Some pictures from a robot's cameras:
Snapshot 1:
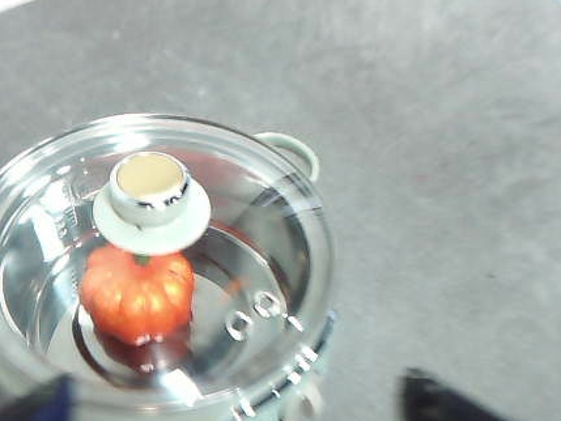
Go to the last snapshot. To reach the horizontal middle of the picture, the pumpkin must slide right.
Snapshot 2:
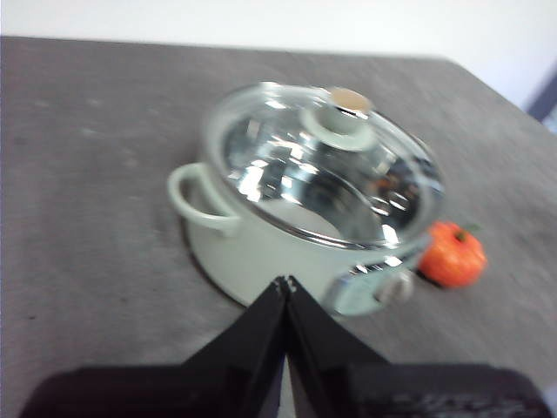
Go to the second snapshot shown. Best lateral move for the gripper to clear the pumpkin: left.
